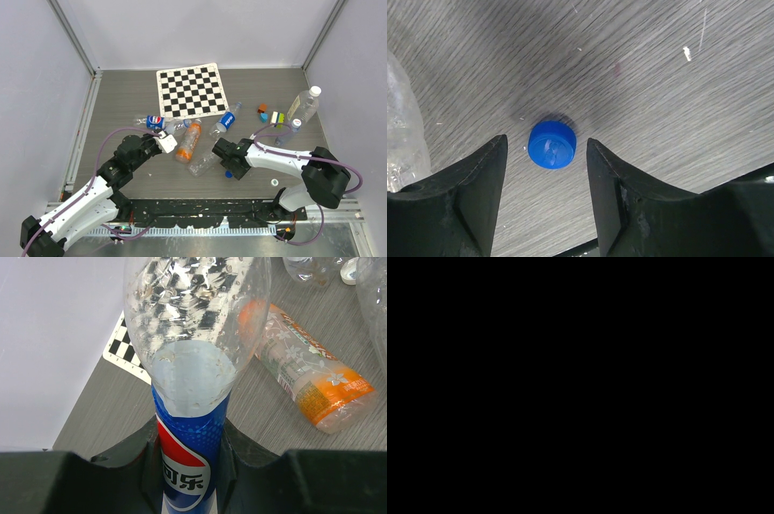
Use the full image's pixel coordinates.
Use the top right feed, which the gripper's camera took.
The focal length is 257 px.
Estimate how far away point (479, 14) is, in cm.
13.1
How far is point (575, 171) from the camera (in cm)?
18.0
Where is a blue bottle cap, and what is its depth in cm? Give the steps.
Position in the image: (552, 145)
Opposite edges: (552, 120), (552, 169)
Size in pixels = 169 - 120 = 49 px
Physical size: about 3.1 cm
Distance from the camera = focal length * physical size / size in pixels = 257 * 3.1 / 49 = 16.3 cm
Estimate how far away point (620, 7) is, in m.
0.121
